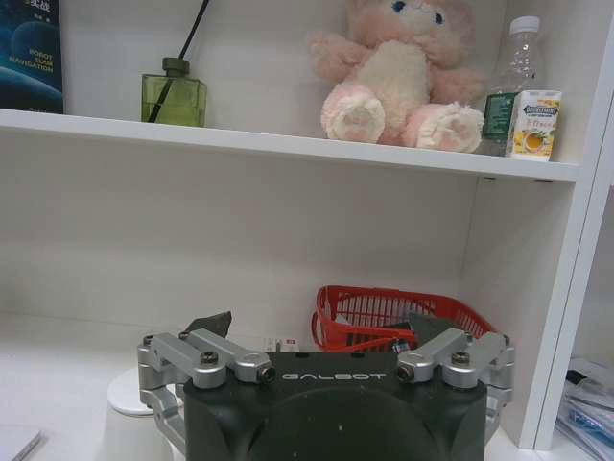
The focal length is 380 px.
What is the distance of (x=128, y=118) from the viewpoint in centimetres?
61.7

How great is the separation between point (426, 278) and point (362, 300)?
0.396 feet

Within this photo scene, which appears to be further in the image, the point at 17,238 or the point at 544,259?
the point at 17,238

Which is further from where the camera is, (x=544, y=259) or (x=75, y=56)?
(x=75, y=56)

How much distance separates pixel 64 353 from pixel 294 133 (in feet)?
1.624

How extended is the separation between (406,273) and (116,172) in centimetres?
52.9

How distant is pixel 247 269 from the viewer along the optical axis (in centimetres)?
66.3

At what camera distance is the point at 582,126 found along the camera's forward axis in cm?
39.9

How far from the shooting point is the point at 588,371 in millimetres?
621

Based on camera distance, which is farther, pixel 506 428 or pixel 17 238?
pixel 17 238

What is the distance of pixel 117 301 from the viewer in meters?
0.676

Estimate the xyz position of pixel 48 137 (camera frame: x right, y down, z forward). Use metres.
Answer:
(-0.429, -0.162, 0.629)

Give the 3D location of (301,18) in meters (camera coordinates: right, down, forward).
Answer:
(-0.001, -0.341, 0.593)

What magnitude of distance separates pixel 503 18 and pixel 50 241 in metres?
0.842

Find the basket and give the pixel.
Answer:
[403,311]

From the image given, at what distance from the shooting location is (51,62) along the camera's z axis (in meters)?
0.579

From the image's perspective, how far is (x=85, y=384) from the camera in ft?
1.631

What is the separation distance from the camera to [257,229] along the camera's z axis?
65.0 centimetres
